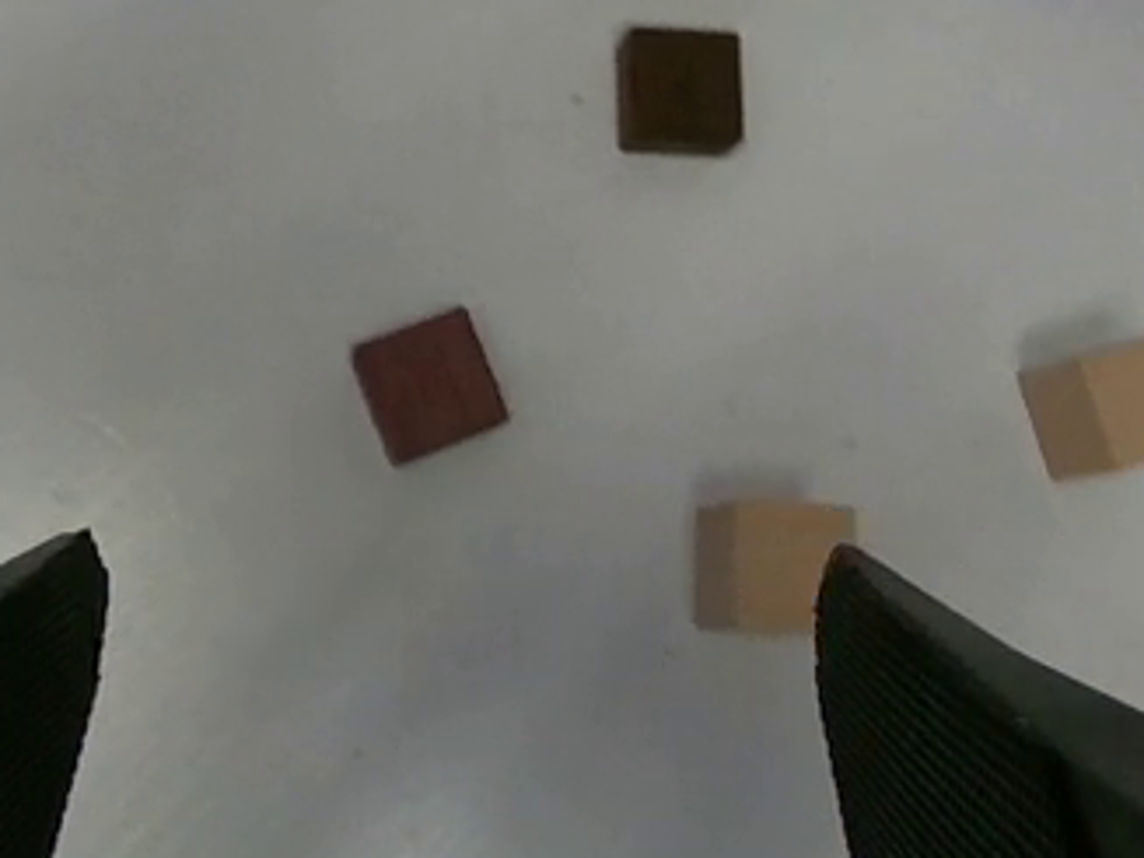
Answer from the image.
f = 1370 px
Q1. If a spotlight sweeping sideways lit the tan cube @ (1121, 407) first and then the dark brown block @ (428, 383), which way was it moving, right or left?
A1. Left.

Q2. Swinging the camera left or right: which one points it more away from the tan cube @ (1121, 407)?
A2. Left.

